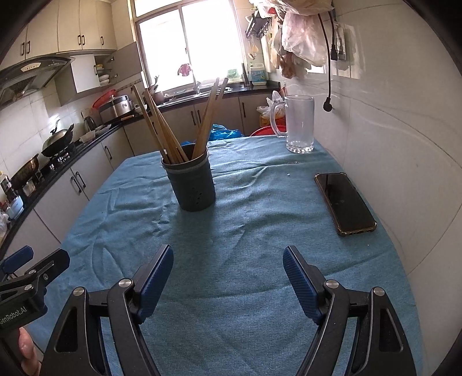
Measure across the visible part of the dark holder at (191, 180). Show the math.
Physical size ≈ 7.1 cm
Edge pixels: (172, 186), (212, 177)
Size in pixels = √((212 − 172)² + (186 − 177)²) = 41 px
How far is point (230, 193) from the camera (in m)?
0.350
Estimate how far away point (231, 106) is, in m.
1.289
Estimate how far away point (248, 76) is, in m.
1.471
